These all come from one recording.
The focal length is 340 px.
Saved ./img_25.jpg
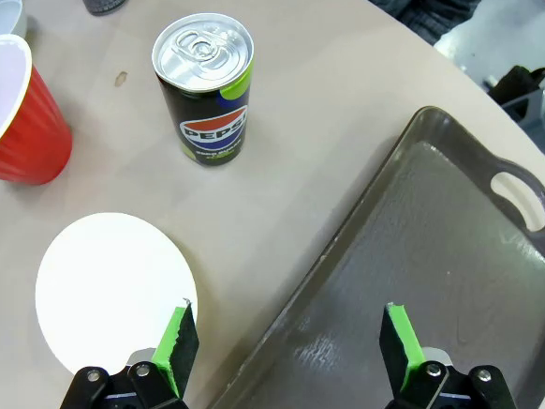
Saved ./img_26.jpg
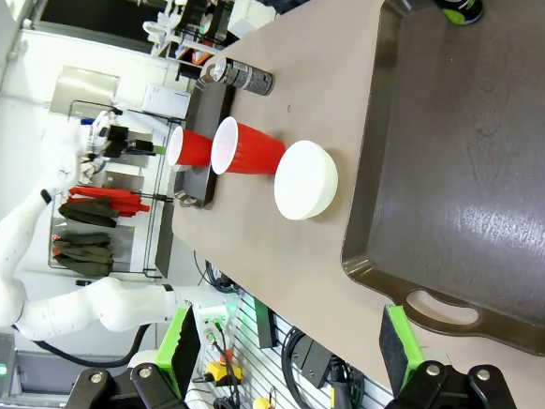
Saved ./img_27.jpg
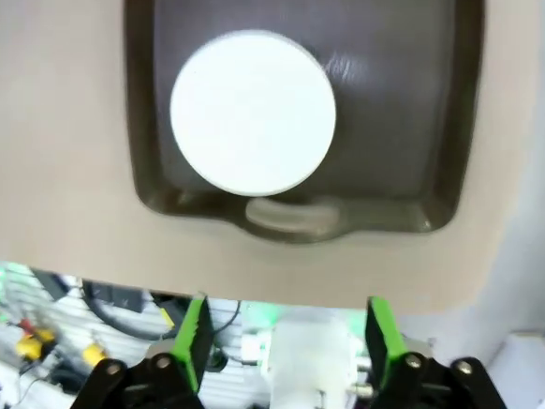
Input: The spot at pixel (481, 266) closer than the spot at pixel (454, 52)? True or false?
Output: False
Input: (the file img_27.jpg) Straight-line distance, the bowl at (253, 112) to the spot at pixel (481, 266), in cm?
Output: About 27.8 cm.
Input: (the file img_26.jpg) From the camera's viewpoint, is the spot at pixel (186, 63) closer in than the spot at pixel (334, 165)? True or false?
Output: False
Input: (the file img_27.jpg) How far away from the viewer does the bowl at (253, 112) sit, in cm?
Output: 21.6 cm, roughly.
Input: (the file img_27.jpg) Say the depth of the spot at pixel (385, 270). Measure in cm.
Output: Around 32.3 cm.
